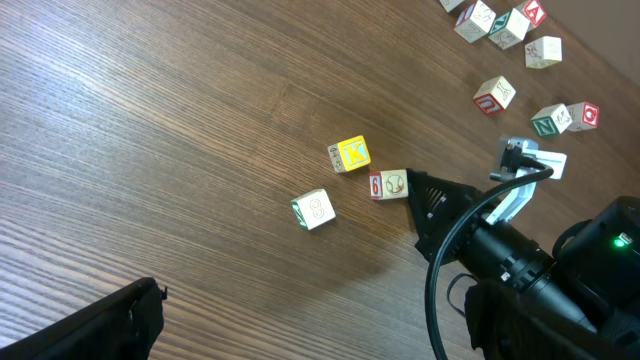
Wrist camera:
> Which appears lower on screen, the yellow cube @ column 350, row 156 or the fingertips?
the fingertips
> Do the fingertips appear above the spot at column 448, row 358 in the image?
yes
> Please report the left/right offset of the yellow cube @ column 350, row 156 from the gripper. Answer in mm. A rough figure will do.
right 30
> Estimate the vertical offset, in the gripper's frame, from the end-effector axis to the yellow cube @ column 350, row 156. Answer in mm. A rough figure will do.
down 48
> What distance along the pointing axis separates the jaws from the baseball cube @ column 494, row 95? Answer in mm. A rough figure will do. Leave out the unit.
316
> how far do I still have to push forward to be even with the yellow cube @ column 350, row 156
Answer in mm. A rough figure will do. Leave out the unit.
229
